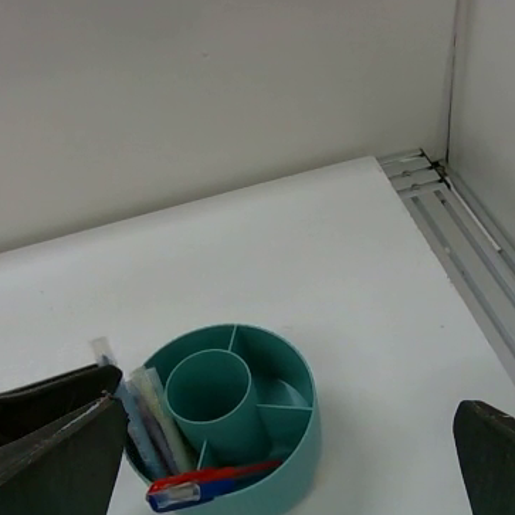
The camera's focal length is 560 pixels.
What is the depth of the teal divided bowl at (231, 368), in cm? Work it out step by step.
Actual span ≈ 9.4 cm
Edge pixels: (185, 436), (316, 409)
Span in the image = √((316 - 185)² + (436 - 409)²) = 134 px
Distance = focal length · actual span / span in the image = 560 · 9.4 / 134 = 39.3 cm
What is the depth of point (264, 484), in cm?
37.3
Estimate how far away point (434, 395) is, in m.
0.50
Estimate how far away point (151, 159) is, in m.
0.66
